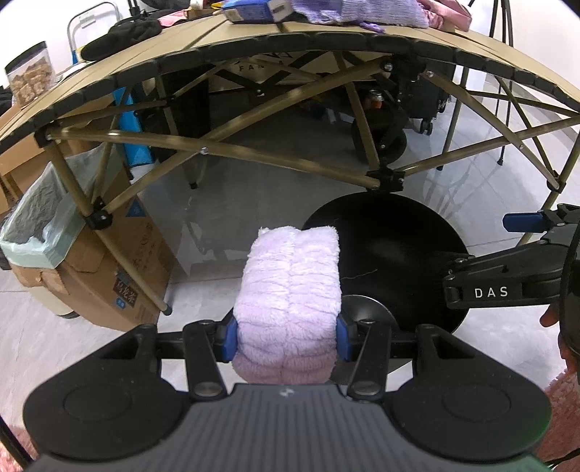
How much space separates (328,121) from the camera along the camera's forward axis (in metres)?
1.009

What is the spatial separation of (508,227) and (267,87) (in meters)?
0.677

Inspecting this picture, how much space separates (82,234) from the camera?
0.314 meters

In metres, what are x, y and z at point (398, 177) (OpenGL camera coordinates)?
(0.135, 0.080, -0.304)

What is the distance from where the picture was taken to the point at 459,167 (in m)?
0.812

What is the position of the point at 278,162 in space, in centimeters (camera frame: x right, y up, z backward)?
(-1.0, 8.3, -27.1)

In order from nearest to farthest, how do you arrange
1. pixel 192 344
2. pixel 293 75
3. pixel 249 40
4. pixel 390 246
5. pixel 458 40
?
pixel 192 344 < pixel 249 40 < pixel 458 40 < pixel 390 246 < pixel 293 75

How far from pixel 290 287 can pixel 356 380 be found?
6.8 cm

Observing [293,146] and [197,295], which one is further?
[293,146]

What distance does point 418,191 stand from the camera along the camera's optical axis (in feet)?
2.433

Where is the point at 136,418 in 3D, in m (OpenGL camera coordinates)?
(-0.033, -0.038, -0.043)

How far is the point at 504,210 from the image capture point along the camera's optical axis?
0.679 m

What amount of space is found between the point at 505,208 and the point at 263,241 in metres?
0.915

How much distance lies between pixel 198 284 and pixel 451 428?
61.6 cm

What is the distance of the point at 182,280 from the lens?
2.001ft

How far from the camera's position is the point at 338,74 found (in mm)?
212

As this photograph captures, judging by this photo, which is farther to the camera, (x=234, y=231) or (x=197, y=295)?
(x=234, y=231)

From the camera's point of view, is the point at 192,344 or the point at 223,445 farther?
the point at 192,344

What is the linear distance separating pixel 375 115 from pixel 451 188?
1.105 ft

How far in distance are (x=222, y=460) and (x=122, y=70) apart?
0.192m

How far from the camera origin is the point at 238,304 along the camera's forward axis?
0.414ft

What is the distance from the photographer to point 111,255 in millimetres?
390

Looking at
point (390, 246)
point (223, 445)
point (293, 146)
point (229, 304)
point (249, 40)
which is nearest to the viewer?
point (223, 445)
